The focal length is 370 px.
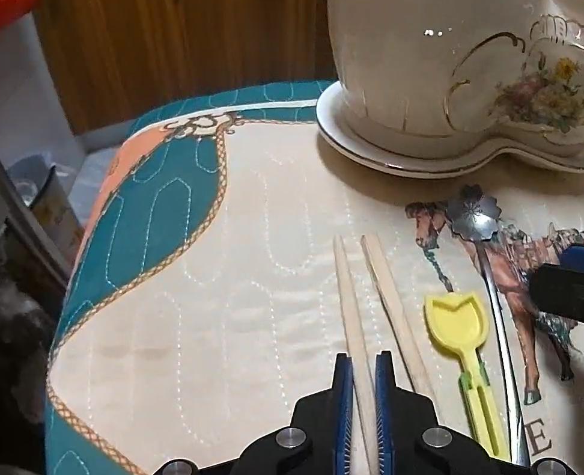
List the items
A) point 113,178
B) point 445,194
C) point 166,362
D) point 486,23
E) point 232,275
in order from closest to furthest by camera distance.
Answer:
point 486,23, point 166,362, point 232,275, point 445,194, point 113,178

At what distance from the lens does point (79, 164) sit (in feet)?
3.54

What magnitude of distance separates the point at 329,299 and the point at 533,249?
0.10 metres

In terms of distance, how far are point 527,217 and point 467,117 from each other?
0.216 ft

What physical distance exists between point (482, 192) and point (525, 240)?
0.114 ft

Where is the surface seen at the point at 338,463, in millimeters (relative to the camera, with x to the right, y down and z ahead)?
(8, 50, 71)

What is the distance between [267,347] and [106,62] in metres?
1.08

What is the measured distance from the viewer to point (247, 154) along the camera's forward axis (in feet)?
0.65

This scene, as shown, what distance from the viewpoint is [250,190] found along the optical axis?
182mm

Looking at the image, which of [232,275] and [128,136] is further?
[128,136]

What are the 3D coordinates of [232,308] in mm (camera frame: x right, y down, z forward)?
(-24, 27, 142)

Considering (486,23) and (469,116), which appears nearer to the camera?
(486,23)

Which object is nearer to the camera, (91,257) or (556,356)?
(556,356)

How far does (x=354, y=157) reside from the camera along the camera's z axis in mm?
167

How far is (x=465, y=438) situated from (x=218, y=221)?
0.14 m

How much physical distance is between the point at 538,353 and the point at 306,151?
152 millimetres

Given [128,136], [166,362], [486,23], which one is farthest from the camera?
[128,136]

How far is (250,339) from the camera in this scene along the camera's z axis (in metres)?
0.13

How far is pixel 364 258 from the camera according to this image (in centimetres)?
15.3

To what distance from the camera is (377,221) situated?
16.6 centimetres

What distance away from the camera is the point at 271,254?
0.16 m

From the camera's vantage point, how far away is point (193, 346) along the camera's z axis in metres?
0.13

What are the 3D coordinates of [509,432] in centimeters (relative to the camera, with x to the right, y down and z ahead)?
(7.4, 6.8, 10.0)
